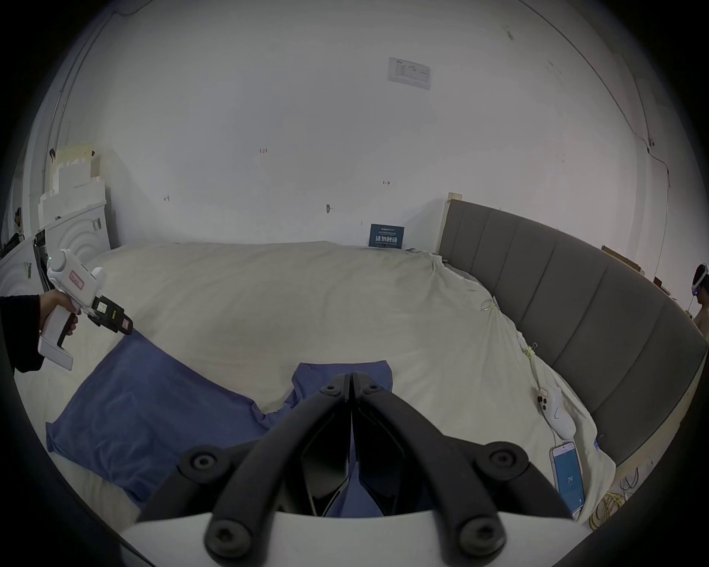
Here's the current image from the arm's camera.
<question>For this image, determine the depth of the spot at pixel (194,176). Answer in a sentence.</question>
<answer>From where the picture was taken, the spot at pixel (194,176) is about 81.3 centimeters away.</answer>
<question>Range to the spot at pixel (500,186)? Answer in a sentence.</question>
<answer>Relative to the camera, the spot at pixel (500,186) sits at a depth of 97.8 centimeters.</answer>
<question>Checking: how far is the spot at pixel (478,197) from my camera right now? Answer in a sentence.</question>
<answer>The z-distance from the camera to the spot at pixel (478,197) is 100.8 centimeters.</answer>
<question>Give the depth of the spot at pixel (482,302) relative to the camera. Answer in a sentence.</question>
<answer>From the lens, the spot at pixel (482,302) is about 55.9 centimeters away.</answer>
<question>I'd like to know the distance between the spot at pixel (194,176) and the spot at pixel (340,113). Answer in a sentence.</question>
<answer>The actual distance between the spot at pixel (194,176) and the spot at pixel (340,113) is close to 82.8 centimeters.</answer>
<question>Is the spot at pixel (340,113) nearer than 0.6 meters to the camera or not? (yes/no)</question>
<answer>no</answer>
